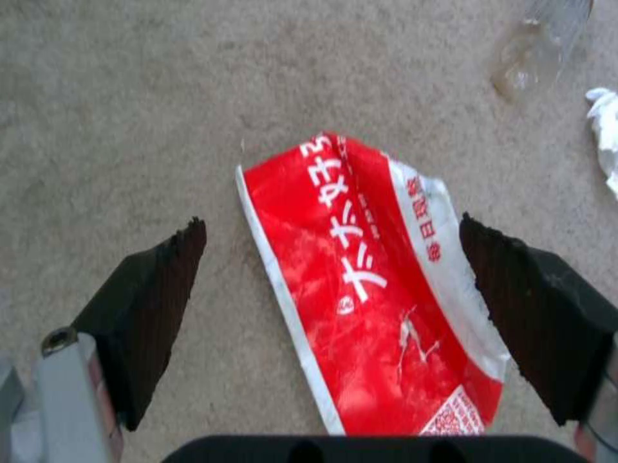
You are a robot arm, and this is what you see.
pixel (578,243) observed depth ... 23.8 cm.
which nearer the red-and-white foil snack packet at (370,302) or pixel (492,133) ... The red-and-white foil snack packet at (370,302).
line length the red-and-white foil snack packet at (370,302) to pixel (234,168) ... 9.7 cm.
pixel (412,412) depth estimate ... 15.3 cm.
